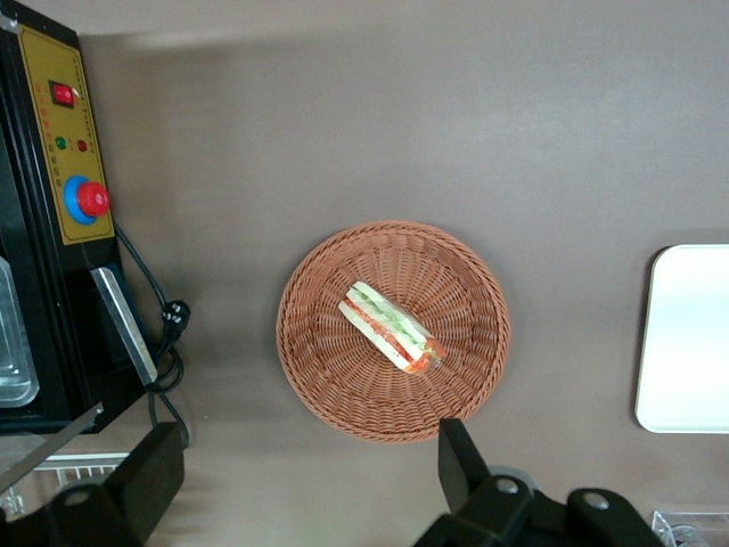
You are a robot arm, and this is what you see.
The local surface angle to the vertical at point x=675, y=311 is 90 deg.
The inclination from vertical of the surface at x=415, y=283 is 89 deg.
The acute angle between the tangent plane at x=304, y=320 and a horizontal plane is 49 deg.
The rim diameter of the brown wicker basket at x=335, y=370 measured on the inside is 10.8 inches.
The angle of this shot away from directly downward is 11 deg.
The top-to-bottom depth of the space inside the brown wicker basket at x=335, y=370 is 1.6 inches.
